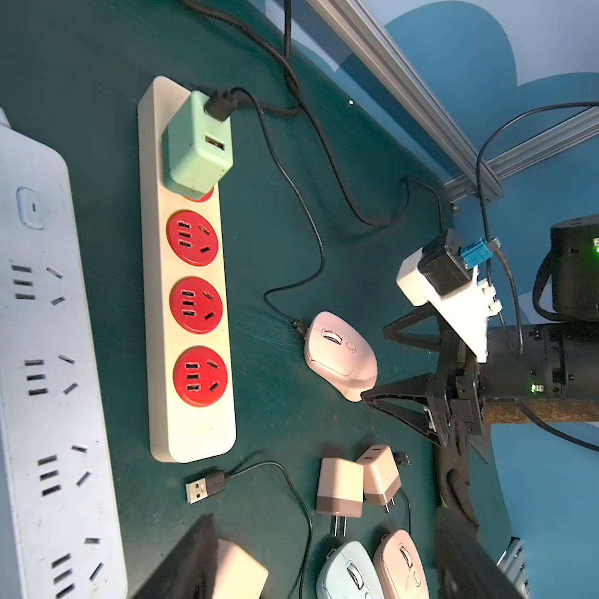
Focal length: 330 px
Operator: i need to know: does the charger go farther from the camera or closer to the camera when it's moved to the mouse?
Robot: Farther.
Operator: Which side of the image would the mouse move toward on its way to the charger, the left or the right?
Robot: Left.
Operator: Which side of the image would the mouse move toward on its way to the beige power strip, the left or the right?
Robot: Left.
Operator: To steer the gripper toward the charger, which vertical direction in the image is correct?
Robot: Up.
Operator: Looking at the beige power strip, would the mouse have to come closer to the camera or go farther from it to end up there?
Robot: Closer.
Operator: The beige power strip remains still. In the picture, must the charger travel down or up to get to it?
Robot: Down.
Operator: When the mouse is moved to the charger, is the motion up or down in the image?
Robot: Up.
